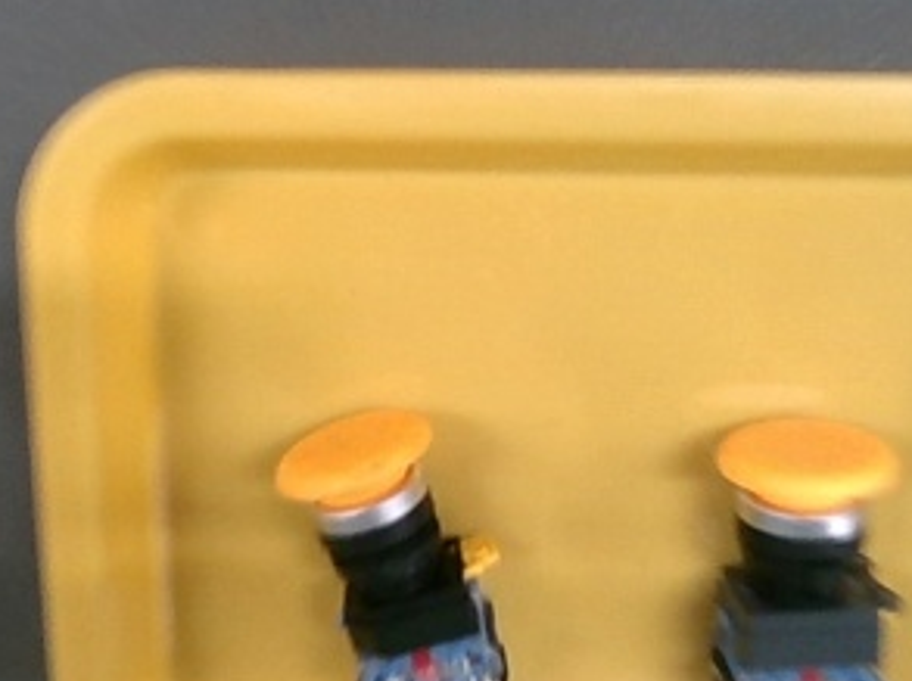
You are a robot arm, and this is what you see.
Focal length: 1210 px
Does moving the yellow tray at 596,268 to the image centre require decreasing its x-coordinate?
yes
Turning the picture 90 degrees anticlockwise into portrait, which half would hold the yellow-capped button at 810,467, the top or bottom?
top
